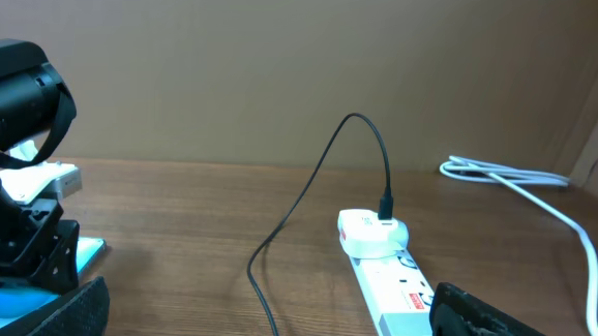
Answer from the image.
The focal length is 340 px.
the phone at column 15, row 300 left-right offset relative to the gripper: Left by 0.235 metres
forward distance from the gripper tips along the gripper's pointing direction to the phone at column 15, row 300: 0.156 metres
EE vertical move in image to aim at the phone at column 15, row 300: Down
